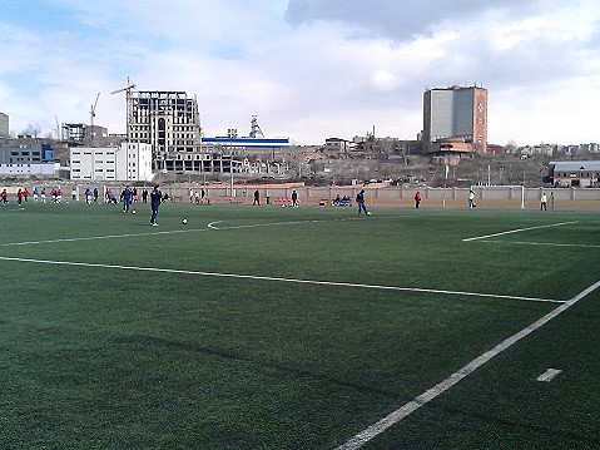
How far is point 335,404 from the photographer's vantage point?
5319 mm

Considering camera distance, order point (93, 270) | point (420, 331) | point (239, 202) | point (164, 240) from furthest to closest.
point (239, 202) > point (164, 240) > point (93, 270) > point (420, 331)

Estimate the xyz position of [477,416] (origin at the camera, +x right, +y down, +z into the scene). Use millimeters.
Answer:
(1414, 1523, 5020)

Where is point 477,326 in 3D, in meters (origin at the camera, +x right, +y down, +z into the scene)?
(2.35, 1.34, 8.34)

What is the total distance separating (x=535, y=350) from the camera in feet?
23.3

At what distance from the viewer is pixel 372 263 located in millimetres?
15378

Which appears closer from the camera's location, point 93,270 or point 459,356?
point 459,356

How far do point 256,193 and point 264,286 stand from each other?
59852mm

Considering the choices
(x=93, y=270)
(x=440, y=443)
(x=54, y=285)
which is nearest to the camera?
(x=440, y=443)

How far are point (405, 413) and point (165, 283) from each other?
7774mm

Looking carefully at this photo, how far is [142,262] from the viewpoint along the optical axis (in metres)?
15.5

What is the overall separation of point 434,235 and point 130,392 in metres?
20.5

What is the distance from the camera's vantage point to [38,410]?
5151mm

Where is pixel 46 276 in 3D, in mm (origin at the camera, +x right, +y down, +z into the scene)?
(-5133, 1043, 13019)

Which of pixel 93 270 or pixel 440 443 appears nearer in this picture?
pixel 440 443

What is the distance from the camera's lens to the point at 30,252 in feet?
58.1

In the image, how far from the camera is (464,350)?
7.10m

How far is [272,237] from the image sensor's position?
78.1 ft

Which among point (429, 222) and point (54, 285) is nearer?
point (54, 285)

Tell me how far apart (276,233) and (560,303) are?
54.6 feet

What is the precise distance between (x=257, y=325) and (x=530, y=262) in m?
9.44

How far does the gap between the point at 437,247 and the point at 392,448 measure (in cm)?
1561

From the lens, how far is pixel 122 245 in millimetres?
20227
